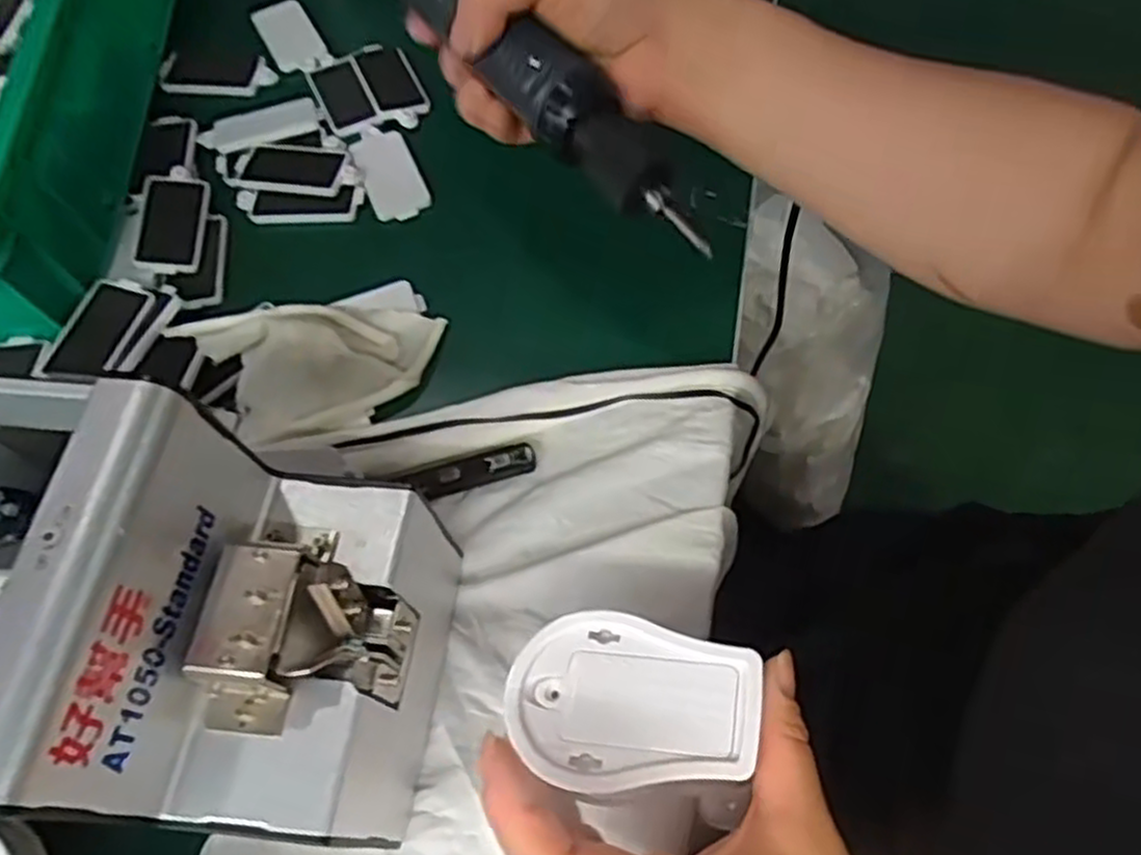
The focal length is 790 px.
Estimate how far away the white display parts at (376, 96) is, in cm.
48.9
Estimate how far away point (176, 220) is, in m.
0.44
